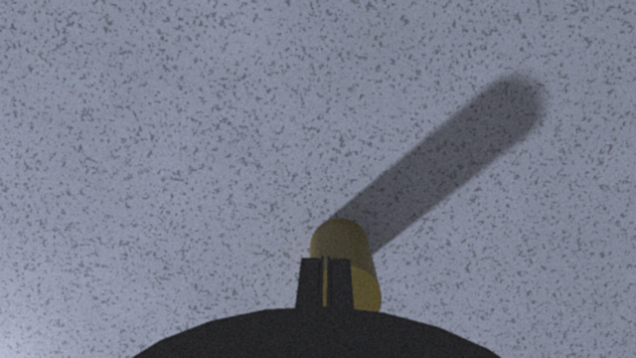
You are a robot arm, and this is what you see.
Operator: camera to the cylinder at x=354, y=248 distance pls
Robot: 7.9 inches
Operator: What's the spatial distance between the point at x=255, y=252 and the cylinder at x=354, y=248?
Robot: 2.4 inches
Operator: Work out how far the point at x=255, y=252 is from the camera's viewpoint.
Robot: 9.4 inches
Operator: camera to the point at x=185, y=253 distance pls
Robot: 9.4 inches
